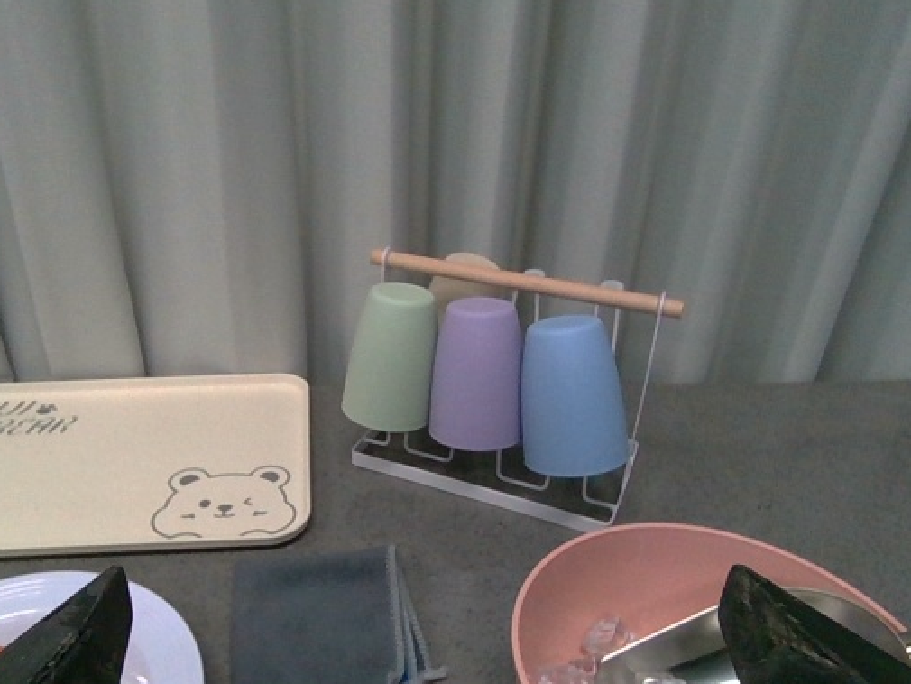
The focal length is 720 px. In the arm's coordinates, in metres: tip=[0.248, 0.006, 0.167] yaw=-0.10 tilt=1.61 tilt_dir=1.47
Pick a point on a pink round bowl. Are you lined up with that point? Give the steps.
Pink round bowl: at (569, 605)
Going straight down, the gripper lands: below the picture
Gap right in the picture ~ 0.112 m
Gap up in the picture ~ 0.240 m
Picture right, in the arm's axes = (cos(yaw), sin(yaw)) = (cos(-0.10), sin(-0.10)) = (0.995, -0.100)
Picture up, in the arm's axes = (-sin(yaw), cos(yaw)) = (0.100, 0.995)
Move = gap right * picture right + gap up * picture up = 0.112 * (0.995, -0.100) + 0.240 * (0.100, 0.995) = (0.135, 0.228) m
Target = tip + move = (0.248, 0.006) + (0.135, 0.228) = (0.383, 0.234) m
Length of the move = sqrt(0.135**2 + 0.228**2) = 0.265 m
Lined up (within 0.02 m)? 0.265 >= 0.02, so no
